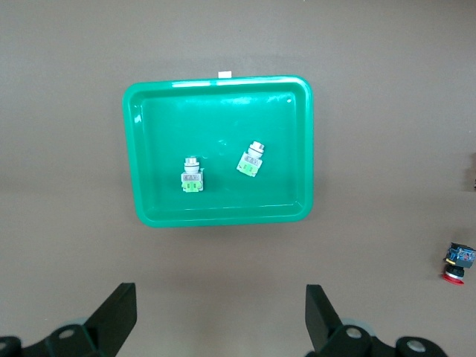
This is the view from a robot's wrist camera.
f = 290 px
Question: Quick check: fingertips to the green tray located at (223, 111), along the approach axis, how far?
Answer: 38.0 centimetres

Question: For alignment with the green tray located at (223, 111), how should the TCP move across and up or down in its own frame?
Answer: left: 2.1 centimetres and up: 15.8 centimetres

